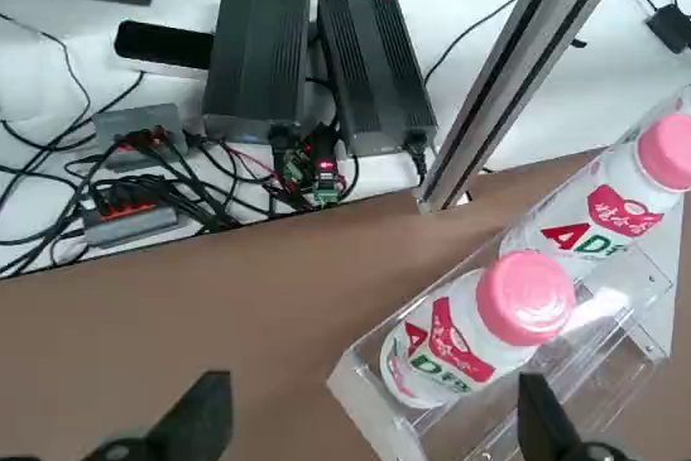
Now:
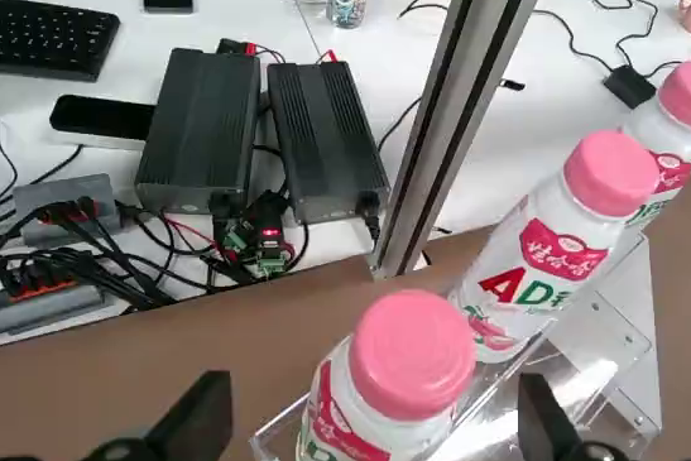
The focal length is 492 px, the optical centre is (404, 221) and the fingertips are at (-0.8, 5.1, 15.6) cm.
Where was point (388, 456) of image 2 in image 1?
[493, 370]
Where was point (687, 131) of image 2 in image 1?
out of view
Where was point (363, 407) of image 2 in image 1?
[484, 334]
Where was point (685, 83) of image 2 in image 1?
out of view
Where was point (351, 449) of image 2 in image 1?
[463, 363]
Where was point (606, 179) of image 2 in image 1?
[676, 160]
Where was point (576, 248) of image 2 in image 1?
[638, 211]
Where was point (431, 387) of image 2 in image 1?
[541, 324]
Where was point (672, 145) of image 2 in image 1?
out of view
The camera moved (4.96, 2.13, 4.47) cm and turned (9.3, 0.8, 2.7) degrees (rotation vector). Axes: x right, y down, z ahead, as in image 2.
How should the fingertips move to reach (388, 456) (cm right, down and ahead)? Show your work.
Same point in image 1: (493, 370)
Lens distortion: small
With the camera's turn undone = (493, 370) rotated by (-9.3, -0.8, -2.7) degrees = (501, 457)
Parallax in x = 501 - 388 = 113 px
Pixels from centre = 501 - 404 = 97 px
Depth = (focal length * move right - pixels from centre * move ahead) / parallax = (492 * 4.96 - 97 * 4.47) / 113 = (2440.32 - 433.59) / 113 = 2006.73 / 113 = 17.8 cm
Right of the camera = (x - centre x) * depth / focal length = (388 - 404) * 17.8 / 492 = -0.6 cm
Down from the camera = (y - centre y) * depth / focal length = (456 - 221) * 17.8 / 492 = 8.5 cm
Offset = (right, down, depth) - fingertips = (-0.6, 8.5, 17.8) - (-0.8, 5.1, 15.6) = (0.2, 3.4, 2.2) cm
Between the fingers? no
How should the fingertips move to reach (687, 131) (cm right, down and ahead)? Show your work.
Same point in image 1: out of view, so can't triangulate
Depth by eye: about 28.4 cm
Right of the camera: about 16.6 cm
Down from the camera: about -5.2 cm
Offset = (right, down, depth) - fingertips = (16.6, -5.2, 28.4) - (-0.8, 5.1, 15.6) = (17.4, -10.3, 12.8) cm
Between the fingers? no
